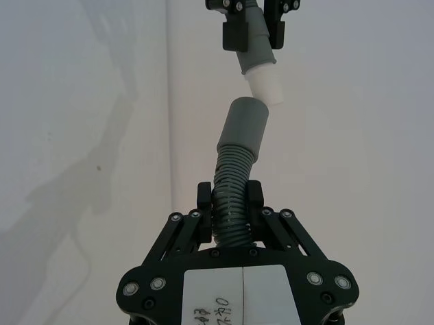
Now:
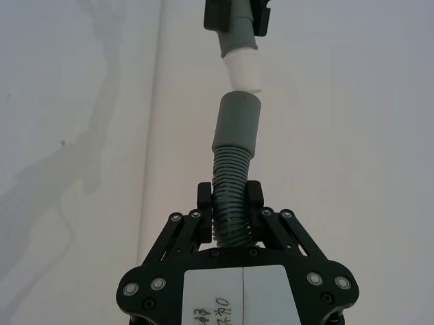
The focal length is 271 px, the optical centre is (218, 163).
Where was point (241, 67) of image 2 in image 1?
[264, 82]
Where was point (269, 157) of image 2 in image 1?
[289, 155]
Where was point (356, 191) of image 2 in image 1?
[381, 178]
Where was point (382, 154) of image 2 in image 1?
[403, 138]
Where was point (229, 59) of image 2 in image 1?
[250, 75]
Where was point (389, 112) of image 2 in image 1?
[404, 94]
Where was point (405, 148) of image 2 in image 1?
[425, 129]
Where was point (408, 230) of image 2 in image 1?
out of view
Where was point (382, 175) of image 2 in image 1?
[405, 158]
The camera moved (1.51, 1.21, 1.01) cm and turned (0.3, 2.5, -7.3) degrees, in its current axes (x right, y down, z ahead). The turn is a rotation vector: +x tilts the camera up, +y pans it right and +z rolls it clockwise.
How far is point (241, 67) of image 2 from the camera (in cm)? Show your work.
In image 1: (264, 82)
Lens distortion: small
Corrected for the turn = (264, 82) rotated by (-0.3, -2.5, 7.3) degrees = (262, 90)
Parallax in y = 90 - 67 = 23 px
Pixels from centre = 90 - 163 = -73 px
Depth = (focal length * move down - pixels from centre * move ahead) / parallax = (271 * 1.21 - (-73) * 1.01) / 23 = (327.91 - (-73.73)) / 23 = 401.64 / 23 = 17.5 cm
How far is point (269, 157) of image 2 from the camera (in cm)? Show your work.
In image 1: (289, 155)
Lens distortion: small
Corrected for the turn = (289, 155) rotated by (-0.3, -2.5, 7.3) degrees = (277, 165)
Parallax in x = 277 - 269 = 8 px, too small to triangulate
Depth: about 40.6 cm
